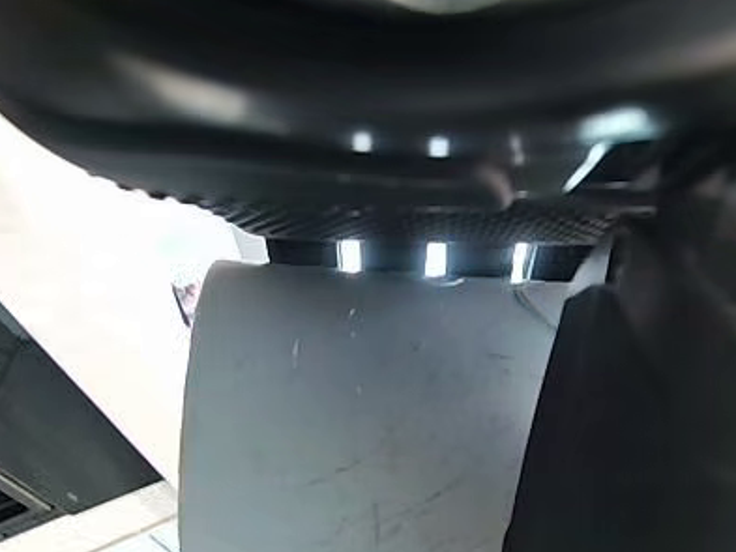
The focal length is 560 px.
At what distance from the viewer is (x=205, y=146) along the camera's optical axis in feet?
0.19

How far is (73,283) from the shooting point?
0.33 metres

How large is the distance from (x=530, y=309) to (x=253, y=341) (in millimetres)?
45

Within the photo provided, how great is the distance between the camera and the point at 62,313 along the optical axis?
0.34 m

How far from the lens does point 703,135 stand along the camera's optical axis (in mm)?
49

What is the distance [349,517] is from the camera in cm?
7.7

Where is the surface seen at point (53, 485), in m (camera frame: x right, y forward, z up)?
(-0.280, 0.499, -0.188)

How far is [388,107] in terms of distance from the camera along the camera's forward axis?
5.2cm

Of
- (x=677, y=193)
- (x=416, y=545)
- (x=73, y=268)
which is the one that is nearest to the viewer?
(x=677, y=193)

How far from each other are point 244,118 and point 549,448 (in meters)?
0.05

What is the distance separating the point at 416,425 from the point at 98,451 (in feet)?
1.60

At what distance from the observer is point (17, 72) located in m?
0.05

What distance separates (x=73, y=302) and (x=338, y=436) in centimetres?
30.6

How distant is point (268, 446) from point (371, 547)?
0.02 meters

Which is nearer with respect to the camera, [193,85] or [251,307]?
[193,85]

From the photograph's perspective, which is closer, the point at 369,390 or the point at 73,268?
the point at 369,390

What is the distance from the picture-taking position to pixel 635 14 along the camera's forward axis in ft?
0.14

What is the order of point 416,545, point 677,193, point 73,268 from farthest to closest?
point 73,268, point 416,545, point 677,193

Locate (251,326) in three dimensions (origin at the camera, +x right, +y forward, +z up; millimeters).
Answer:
(-18, 87, -8)

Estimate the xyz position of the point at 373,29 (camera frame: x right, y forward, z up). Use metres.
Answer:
(0.001, 0.048, 0.019)

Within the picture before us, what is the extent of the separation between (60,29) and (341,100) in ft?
0.08

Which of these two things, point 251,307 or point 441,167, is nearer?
point 441,167

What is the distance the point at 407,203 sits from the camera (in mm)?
63
